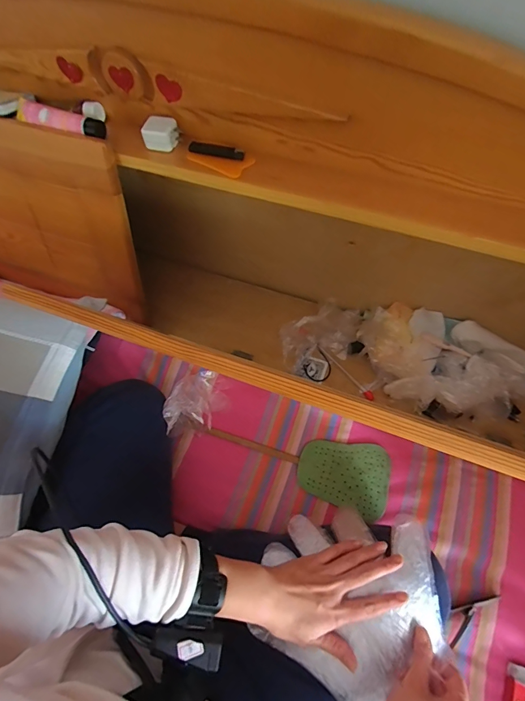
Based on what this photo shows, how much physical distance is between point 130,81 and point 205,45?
12.5cm

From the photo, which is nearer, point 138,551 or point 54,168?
point 138,551

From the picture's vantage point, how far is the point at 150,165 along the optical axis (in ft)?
1.718

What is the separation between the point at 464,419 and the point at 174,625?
1.800 feet

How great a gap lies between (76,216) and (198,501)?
53.5 cm

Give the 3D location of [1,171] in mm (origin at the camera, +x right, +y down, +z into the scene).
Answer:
(-461, -317, 623)

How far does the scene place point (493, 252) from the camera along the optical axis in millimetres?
449

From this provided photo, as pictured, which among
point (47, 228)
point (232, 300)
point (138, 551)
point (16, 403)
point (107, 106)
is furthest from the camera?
point (232, 300)

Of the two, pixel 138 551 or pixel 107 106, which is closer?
pixel 138 551

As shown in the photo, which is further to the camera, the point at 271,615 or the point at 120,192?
the point at 120,192

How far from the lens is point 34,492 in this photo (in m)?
0.504

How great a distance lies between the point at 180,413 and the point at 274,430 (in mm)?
174

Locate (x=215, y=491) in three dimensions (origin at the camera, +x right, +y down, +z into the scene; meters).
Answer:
(-0.083, 0.249, 0.625)

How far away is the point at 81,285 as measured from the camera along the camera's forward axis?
2.380 feet

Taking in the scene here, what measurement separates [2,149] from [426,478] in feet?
2.855

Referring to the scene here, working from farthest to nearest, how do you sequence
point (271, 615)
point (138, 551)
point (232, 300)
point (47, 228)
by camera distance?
1. point (232, 300)
2. point (47, 228)
3. point (271, 615)
4. point (138, 551)

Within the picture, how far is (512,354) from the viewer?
661 mm

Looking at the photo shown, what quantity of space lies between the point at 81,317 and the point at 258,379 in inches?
8.07

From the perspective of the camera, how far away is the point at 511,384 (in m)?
0.622

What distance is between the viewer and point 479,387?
59.2 cm

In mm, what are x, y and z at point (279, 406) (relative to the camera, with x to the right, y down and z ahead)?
(31, 105, 662)

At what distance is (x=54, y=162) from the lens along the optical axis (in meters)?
0.550

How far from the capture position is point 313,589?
41.7 centimetres
